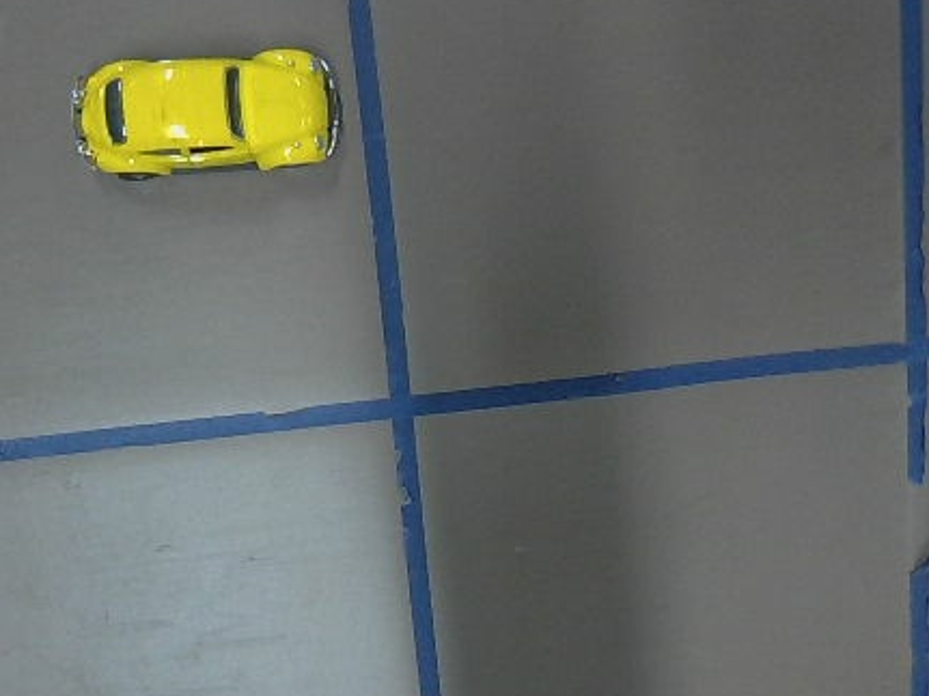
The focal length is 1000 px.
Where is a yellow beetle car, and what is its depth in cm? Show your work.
Pixel: (154, 119)
Opposite edges: (73, 123), (340, 104)
Size in pixels = √((340 - 73)² + (123 - 104)²) = 268 px
Physical size ≈ 11.5 cm
Distance from the camera = focal length · physical size / size in pixels = 1000 · 11.5 / 268 = 42.9 cm
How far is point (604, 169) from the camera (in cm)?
45.2
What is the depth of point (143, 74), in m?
0.415
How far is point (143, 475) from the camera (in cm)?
47.5
